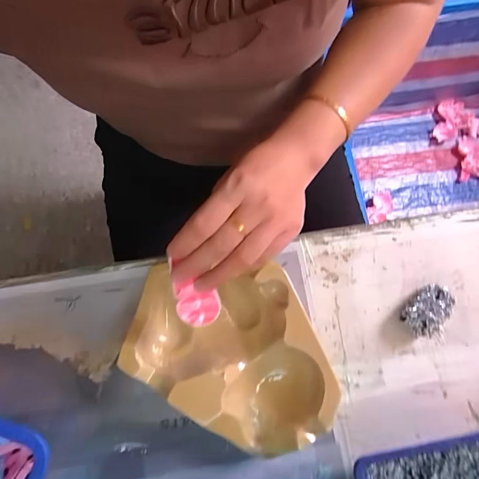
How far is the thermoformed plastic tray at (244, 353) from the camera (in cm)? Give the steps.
Edges: (117, 366), (330, 366)
Real size ≈ 19.1 cm
Size in the image = 330 − 117 = 213 px
Focal length ≈ 330 px
Distance from the camera = focal length × real size / size in the image = 330 × 19.1 / 213 = 29.6 cm
